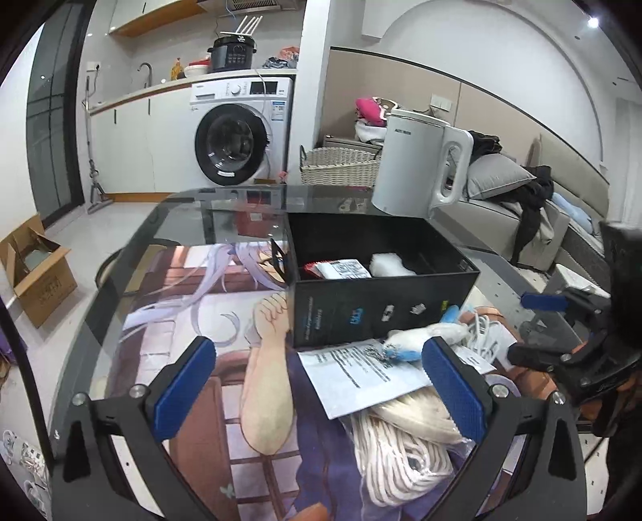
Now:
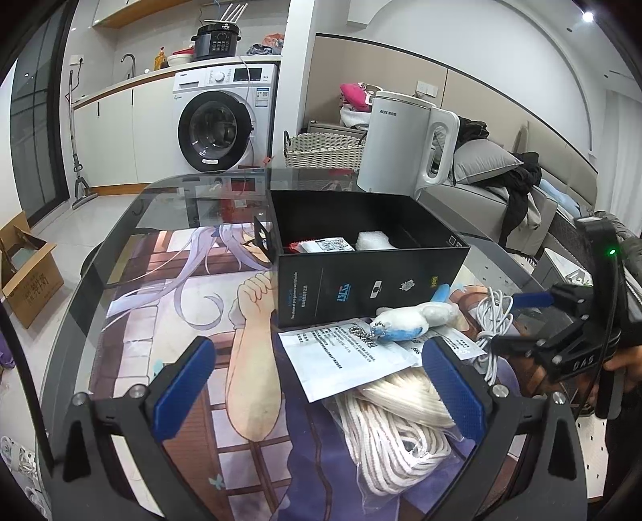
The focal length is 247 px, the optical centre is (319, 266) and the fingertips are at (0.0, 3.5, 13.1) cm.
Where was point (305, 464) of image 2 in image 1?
[313, 477]
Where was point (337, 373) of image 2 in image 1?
[355, 392]
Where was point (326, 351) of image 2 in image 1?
[345, 371]
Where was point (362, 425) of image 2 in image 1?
[371, 439]
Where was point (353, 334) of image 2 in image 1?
[370, 355]
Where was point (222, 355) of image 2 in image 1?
[237, 372]
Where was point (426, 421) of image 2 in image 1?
[432, 437]
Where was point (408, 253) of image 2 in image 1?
[420, 279]
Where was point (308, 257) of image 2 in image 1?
[323, 283]
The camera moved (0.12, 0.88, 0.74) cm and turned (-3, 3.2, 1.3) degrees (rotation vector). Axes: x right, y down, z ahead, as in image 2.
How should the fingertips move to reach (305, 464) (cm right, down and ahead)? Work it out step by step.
In image 1: (313, 477)
Lens distortion: too large to triangulate
Depth by eye ≈ 11.5 cm
Right of the camera ≈ -0.9 cm
Down from the camera ≈ 12.1 cm
From the fingertips = (right, down, depth) − fingertips = (-0.9, 12.1, 11.5) − (0.0, 3.5, 13.1) = (-0.9, 8.6, -1.6) cm
Between the fingers? no
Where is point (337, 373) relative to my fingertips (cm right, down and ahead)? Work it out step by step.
In image 1: (355, 392)
Lens distortion: too large to triangulate
Depth by eye ≈ 13.9 cm
Right of the camera ≈ 1.1 cm
Down from the camera ≈ 6.4 cm
From the fingertips = (right, down, depth) − fingertips = (1.1, 6.4, 13.9) − (0.0, 3.5, 13.1) = (1.1, 2.9, 0.8) cm
Between the fingers? no
